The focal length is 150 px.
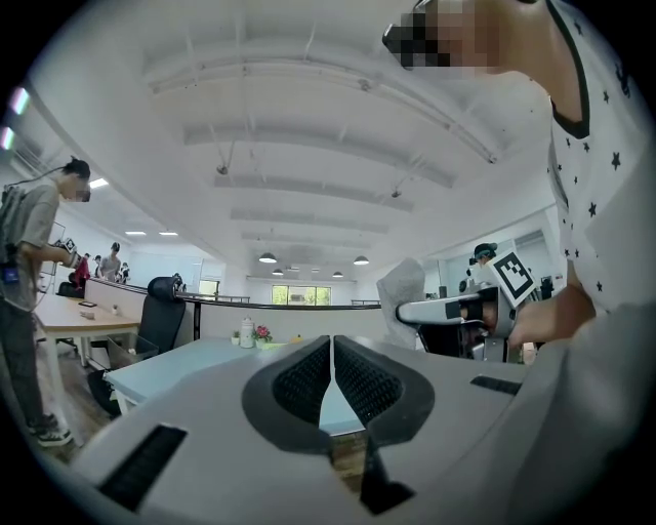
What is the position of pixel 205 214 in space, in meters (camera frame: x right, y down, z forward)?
(-2.862, -1.086, 2.991)

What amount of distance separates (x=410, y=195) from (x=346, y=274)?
4122 millimetres

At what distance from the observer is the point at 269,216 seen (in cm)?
457.1

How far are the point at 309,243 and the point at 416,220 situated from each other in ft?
12.551

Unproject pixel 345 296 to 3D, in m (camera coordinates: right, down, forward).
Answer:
(0.726, 1.447, 6.139)

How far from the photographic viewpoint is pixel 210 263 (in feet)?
15.225

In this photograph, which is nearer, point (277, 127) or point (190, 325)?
point (190, 325)

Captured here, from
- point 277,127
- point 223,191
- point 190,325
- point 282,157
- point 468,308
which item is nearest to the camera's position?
point 468,308

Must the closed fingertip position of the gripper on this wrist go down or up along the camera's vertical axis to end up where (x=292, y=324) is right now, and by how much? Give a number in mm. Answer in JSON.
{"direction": "down", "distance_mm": 404}

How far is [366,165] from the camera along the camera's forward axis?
284.4 centimetres

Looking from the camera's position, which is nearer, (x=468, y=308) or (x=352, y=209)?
(x=468, y=308)

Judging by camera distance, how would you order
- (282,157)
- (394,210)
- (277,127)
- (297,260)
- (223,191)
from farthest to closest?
(297,260) → (394,210) → (223,191) → (282,157) → (277,127)

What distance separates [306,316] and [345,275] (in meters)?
5.718

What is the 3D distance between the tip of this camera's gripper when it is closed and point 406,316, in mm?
128

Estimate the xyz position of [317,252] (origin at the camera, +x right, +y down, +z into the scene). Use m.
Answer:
(-0.470, -0.369, 6.736)

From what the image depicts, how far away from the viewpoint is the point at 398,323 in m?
0.199

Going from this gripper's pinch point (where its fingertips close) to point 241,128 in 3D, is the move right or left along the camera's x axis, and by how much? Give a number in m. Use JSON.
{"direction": "left", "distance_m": 1.438}

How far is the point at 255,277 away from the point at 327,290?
10.152 feet

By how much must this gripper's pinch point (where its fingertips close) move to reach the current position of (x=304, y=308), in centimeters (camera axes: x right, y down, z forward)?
(-17.8, 29.5, 100.0)

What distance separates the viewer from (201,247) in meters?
3.242

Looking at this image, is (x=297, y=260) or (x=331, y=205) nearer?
(x=331, y=205)

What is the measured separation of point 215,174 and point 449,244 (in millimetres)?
5741

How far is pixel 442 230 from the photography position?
3.456 metres

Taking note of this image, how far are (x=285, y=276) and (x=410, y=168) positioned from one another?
5.773 m

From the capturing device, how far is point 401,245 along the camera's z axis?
194.78 inches

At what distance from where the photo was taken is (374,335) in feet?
3.831

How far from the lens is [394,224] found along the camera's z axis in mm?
5114
